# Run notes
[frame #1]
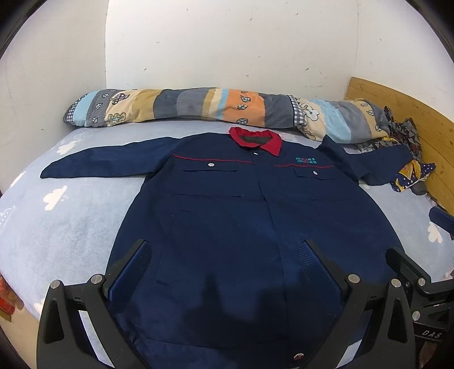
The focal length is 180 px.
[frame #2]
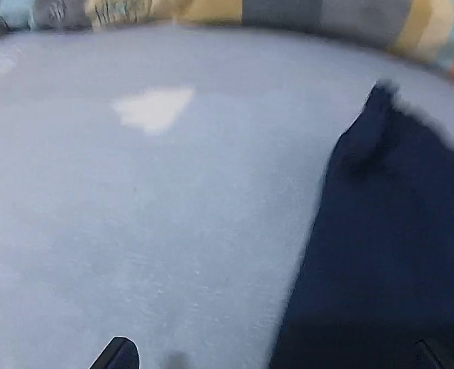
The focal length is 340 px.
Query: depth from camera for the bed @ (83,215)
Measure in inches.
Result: 8
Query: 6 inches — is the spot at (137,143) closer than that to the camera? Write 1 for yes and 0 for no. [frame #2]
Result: 0
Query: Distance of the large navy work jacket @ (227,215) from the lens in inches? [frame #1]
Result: 11
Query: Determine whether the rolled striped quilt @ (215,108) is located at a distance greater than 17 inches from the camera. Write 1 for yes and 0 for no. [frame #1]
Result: 1
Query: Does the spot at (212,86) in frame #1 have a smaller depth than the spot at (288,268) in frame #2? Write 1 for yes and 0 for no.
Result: 0
